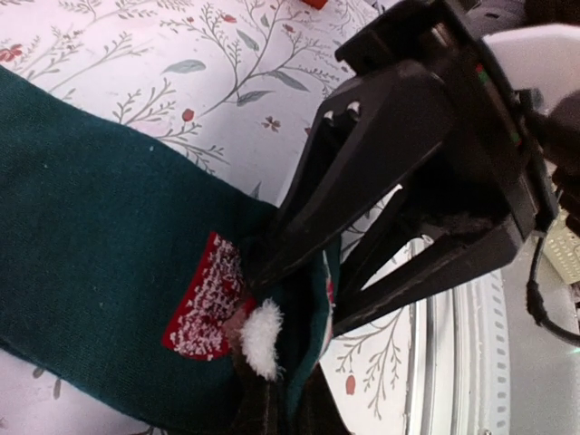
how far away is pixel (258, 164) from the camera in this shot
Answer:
About 13.9 cm from the camera.
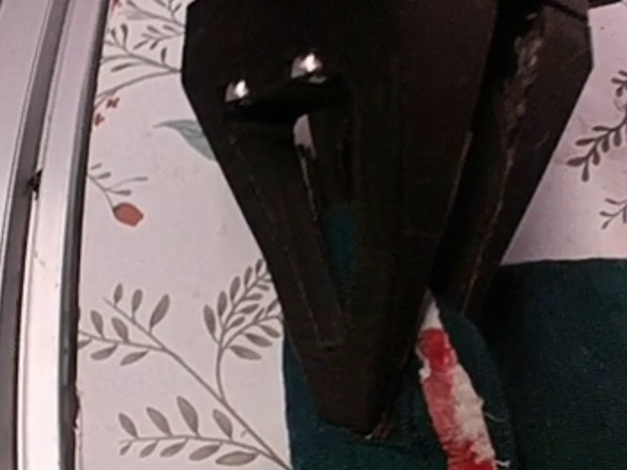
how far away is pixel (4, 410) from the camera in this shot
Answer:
About 12.5 cm from the camera.
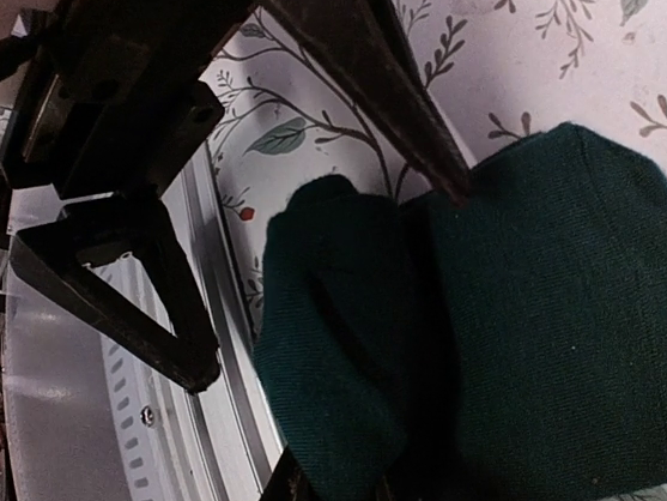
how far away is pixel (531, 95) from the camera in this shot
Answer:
About 10.0 cm from the camera.
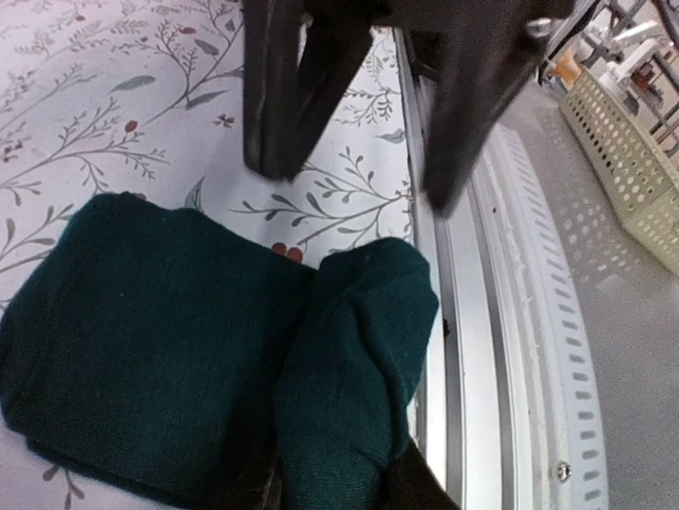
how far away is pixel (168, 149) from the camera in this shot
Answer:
About 13.9 cm from the camera.
